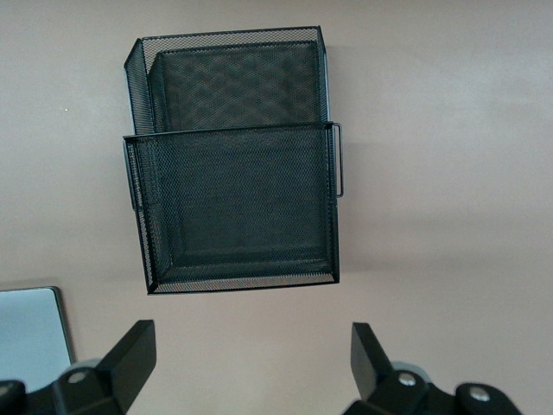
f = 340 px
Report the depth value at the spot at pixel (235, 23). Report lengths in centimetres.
roughly 50.8 centimetres
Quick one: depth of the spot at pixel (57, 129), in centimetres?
roughly 53.5 centimetres
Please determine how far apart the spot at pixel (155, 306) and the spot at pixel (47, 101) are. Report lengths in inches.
roughly 15.0 inches
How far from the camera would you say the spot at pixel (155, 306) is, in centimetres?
roughly 59.1 centimetres
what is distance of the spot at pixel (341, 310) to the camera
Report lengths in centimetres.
roughly 59.2 centimetres
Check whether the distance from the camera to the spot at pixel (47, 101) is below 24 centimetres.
no
